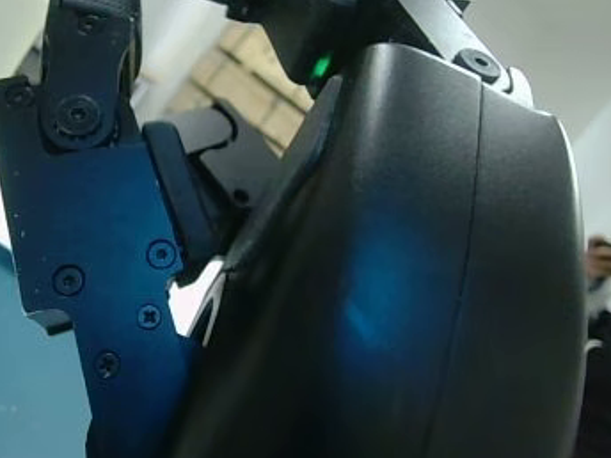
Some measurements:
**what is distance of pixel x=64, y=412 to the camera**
~9.9 inches

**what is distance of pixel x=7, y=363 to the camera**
~9.7 inches

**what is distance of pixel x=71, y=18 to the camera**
~3.0 inches

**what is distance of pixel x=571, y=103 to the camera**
~141.7 inches

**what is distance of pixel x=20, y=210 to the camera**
~2.8 inches

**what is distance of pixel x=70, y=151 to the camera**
~2.9 inches

